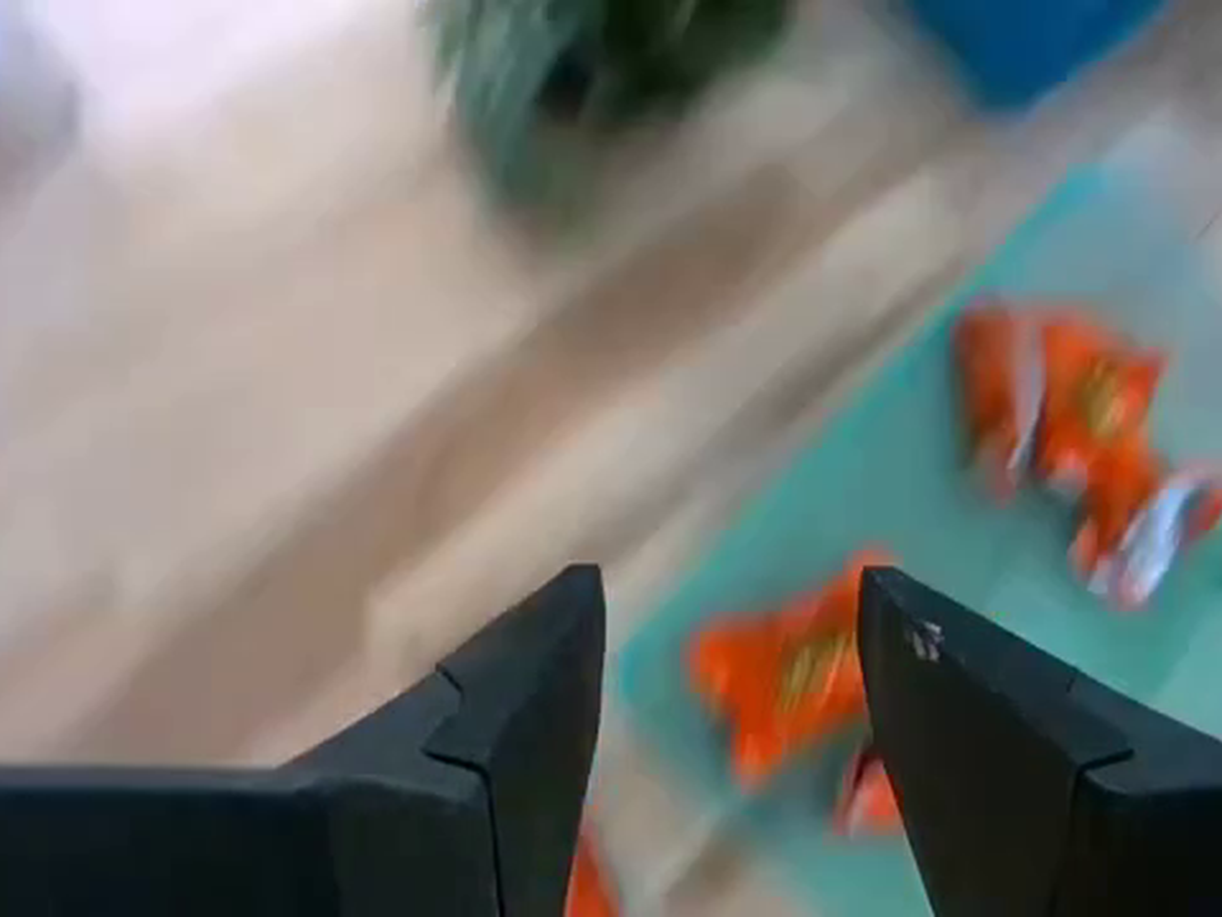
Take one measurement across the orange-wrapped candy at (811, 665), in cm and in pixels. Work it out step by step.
Actual size ≈ 4.4 cm
Endpoints: (784, 609), (841, 726)
Size in pixels = √((841 - 784)² + (726 - 609)²) = 130 px
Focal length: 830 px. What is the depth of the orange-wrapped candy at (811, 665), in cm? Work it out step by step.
Distance from the camera = focal length × actual size / size in pixels = 830 × 4.4 / 130 = 28.1 cm
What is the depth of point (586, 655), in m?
0.09
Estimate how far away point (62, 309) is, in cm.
26.2
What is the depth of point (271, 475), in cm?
26.7
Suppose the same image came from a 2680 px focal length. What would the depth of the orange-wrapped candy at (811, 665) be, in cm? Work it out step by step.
Distance from the camera = focal length × actual size / size in pixels = 2680 × 4.4 / 130 = 90.7 cm
